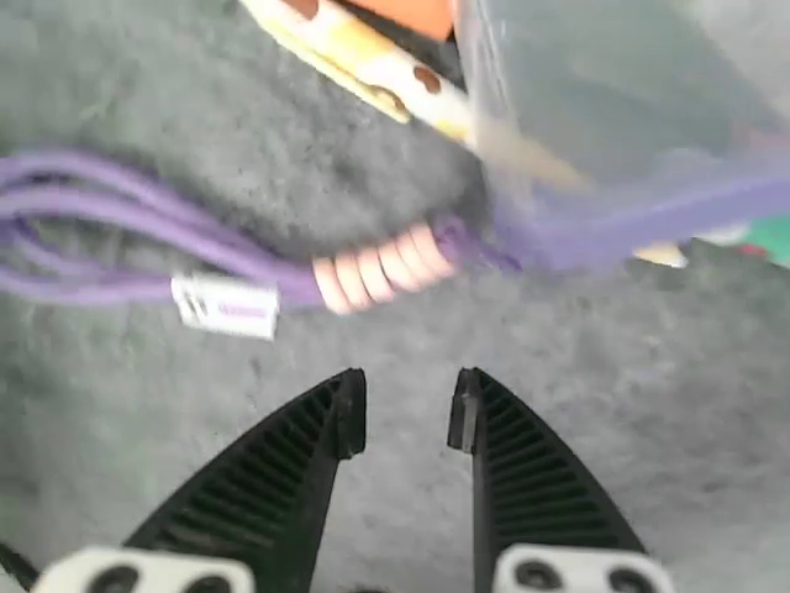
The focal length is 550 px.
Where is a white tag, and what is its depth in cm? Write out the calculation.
Position in the image: (224, 307)
Opposite edges: (171, 295), (277, 315)
Size in the image = sqrt((277 - 171)^2 + (315 - 295)^2) = 108 px
Actual size ≈ 3.2 cm
Depth = focal length * actual size / size in the image = 550 * 3.2 / 108 = 16.3 cm
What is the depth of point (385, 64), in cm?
13.2
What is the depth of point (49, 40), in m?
0.138
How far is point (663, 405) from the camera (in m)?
0.195
